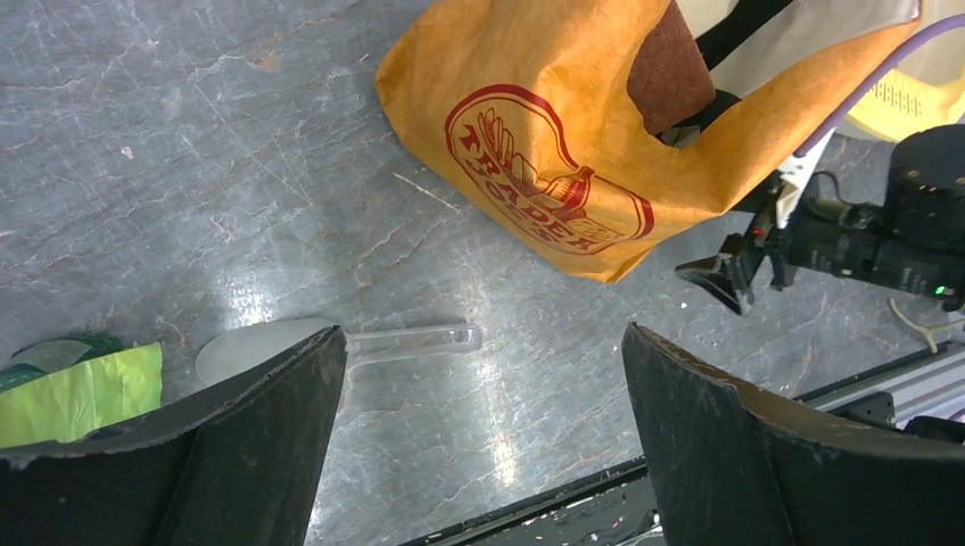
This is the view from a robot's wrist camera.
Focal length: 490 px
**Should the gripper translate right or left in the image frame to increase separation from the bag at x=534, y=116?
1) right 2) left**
2

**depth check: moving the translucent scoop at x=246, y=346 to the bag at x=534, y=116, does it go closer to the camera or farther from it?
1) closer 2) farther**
1

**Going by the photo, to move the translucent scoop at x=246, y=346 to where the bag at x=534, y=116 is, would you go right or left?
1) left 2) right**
2

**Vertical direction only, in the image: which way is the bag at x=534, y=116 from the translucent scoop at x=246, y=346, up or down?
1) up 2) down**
1

